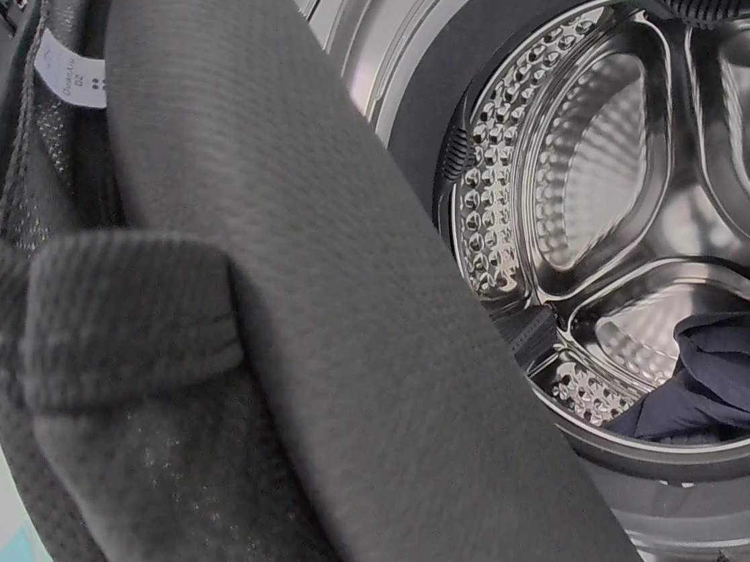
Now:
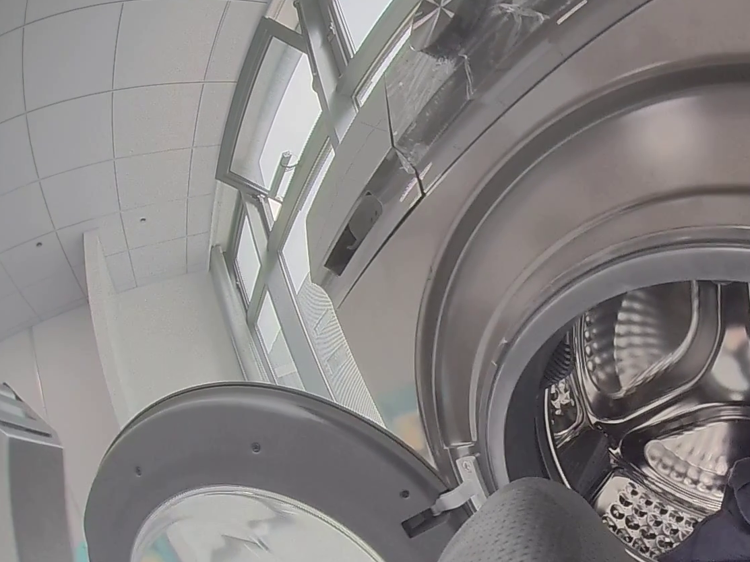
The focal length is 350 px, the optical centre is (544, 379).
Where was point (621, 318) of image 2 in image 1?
[570, 177]
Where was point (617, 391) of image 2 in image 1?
[566, 262]
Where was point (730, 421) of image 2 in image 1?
[685, 286]
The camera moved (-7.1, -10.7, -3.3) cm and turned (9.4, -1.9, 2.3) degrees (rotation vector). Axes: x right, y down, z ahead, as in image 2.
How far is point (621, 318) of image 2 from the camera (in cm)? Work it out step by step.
Match in image 1: (570, 177)
Lens distortion: too large to triangulate
Depth: about 48.8 cm
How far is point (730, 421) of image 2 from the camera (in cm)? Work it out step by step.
Match in image 1: (685, 286)
Lens distortion: too large to triangulate
Depth: about 42.9 cm
